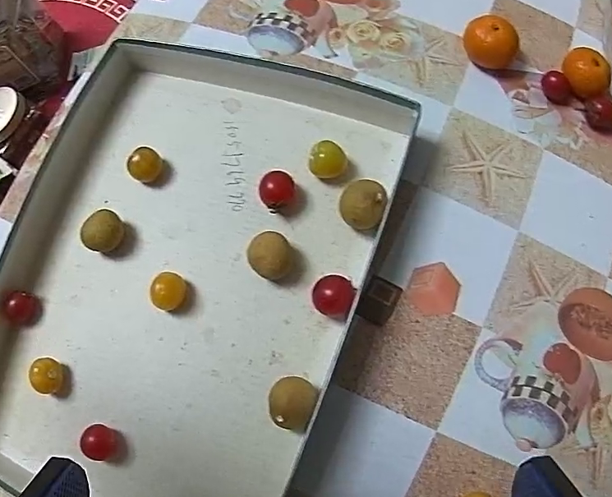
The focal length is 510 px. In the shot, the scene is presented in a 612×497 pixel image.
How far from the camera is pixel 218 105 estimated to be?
1.049 ft

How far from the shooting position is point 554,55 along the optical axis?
1.055 ft

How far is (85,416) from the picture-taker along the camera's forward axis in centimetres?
26.7

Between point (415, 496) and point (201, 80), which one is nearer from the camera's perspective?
point (415, 496)

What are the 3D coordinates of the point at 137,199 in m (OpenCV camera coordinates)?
(-0.105, -0.033, 0.304)

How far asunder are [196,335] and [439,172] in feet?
0.57

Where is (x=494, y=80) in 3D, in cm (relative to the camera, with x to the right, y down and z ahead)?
(12.8, -11.9, 31.7)

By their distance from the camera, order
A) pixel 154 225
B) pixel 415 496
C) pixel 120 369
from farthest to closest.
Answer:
pixel 154 225 → pixel 120 369 → pixel 415 496

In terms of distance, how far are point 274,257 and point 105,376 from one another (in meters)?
0.12

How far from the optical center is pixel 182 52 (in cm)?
30.5

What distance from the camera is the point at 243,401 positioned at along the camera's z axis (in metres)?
0.26

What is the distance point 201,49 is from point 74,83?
14.66 inches

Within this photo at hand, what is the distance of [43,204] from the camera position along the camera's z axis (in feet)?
0.96

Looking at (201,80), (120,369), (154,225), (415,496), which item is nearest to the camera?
(415,496)

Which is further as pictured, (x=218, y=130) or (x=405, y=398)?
(x=218, y=130)

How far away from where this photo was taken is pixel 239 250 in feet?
0.95

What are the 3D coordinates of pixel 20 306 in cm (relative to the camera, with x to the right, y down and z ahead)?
(-17.6, 3.1, 27.6)

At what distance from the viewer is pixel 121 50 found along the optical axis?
31.5 centimetres

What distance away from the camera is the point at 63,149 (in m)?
0.30

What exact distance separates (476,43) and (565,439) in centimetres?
25.1

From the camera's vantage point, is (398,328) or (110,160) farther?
(110,160)

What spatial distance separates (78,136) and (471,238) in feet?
0.84

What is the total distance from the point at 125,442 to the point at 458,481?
19.1 cm
